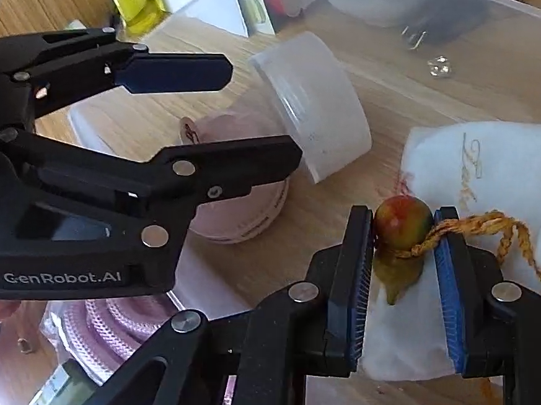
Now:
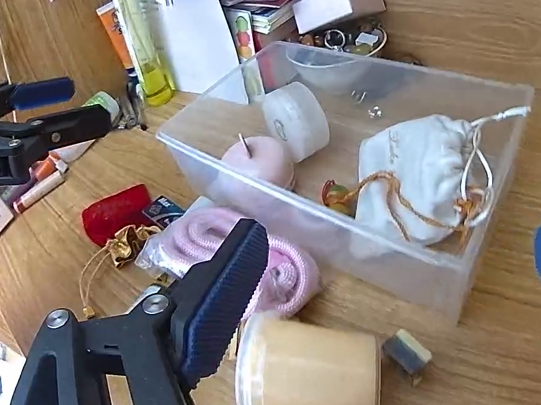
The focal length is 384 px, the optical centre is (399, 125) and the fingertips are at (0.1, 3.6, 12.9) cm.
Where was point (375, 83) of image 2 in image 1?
[442, 16]
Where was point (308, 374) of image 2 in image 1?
out of view
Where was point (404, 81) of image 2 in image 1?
[489, 15]
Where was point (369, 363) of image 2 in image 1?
out of view
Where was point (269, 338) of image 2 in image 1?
out of view
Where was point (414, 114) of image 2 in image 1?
[507, 88]
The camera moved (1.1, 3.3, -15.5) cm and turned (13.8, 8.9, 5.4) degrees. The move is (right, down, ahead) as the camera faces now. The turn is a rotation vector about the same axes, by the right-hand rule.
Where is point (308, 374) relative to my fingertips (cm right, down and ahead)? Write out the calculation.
Same point in image 1: out of view, so can't triangulate
Depth by eye: about 14.5 cm
Right of the camera: about -4.2 cm
Down from the camera: about 11.4 cm
From the fingertips = (right, down, depth) - fingertips = (-4.2, 11.4, 14.5) - (0.1, 3.6, 12.9) = (-4.3, 7.8, 1.6) cm
Is that point where the fingertips would close? no
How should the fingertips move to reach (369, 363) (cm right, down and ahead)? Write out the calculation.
Same point in image 1: out of view, so can't triangulate
Depth by eye: about 15.5 cm
Right of the camera: about -1.4 cm
Down from the camera: about 11.2 cm
From the fingertips = (right, down, depth) - fingertips = (-1.4, 11.2, 15.5) - (0.1, 3.6, 12.9) = (-1.5, 7.6, 2.6) cm
Is that point where the fingertips would close? no
